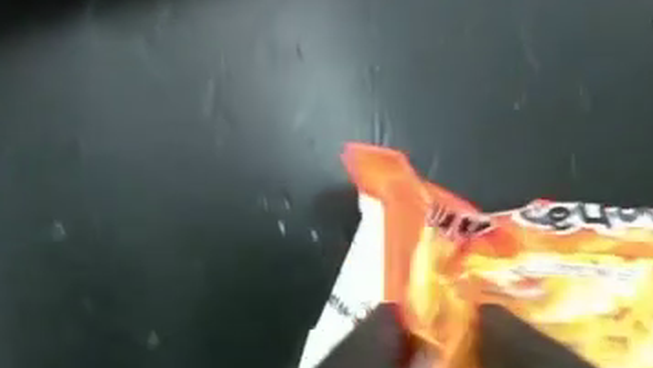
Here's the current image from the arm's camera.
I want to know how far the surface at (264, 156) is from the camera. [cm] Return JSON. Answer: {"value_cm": 12.9}
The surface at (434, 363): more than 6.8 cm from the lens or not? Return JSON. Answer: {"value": true}
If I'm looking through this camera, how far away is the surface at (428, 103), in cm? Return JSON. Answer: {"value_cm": 13.4}
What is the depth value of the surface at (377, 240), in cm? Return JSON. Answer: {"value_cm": 10.2}
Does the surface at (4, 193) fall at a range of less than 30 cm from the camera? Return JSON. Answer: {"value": true}
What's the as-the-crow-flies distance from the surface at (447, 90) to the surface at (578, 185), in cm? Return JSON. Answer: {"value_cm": 3.9}
